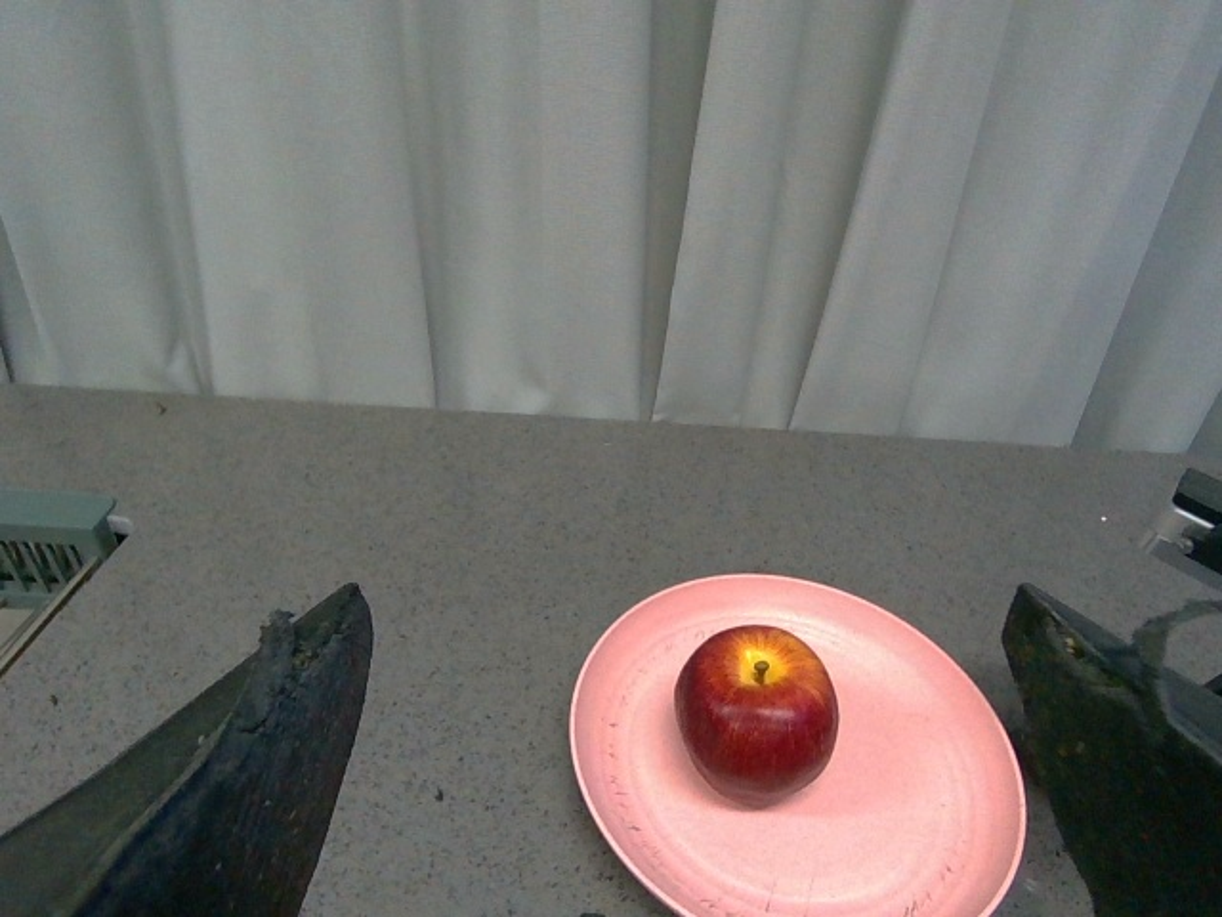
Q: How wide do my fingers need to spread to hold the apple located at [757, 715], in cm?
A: 7.3
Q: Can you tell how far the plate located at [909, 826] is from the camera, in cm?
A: 37.2
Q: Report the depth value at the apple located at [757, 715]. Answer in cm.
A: 34.2
